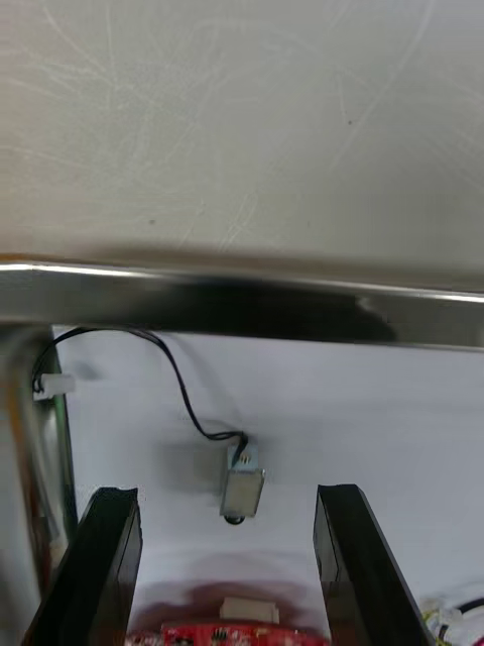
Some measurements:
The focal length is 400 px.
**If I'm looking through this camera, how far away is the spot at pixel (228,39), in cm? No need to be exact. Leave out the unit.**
8

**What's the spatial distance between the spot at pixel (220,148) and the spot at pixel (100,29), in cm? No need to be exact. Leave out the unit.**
3

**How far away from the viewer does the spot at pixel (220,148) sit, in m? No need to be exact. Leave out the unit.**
0.09

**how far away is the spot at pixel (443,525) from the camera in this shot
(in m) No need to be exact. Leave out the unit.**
0.14

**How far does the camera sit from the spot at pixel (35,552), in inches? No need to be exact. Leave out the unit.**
5

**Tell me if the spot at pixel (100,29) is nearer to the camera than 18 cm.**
yes

